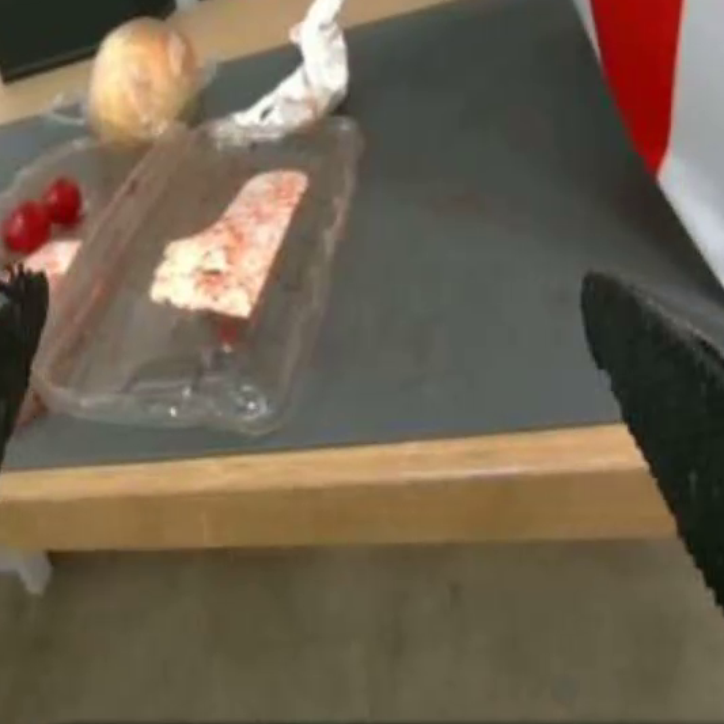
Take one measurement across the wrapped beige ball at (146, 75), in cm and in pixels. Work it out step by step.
Physical size ~ 8.9 cm
Edges: (85, 114), (193, 47)
Size in the image = sqrt((193 - 85)**2 + (114 - 47)**2) = 127 px
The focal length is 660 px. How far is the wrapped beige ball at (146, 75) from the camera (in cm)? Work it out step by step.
Depth = focal length * physical size / size in the image = 660 * 8.9 / 127 = 46.3 cm
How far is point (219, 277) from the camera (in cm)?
31.2
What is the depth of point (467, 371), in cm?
23.6
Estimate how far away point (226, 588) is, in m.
1.18
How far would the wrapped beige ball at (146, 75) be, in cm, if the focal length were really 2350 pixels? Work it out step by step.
Depth = focal length * physical size / size in the image = 2350 * 8.9 / 127 = 164.7 cm
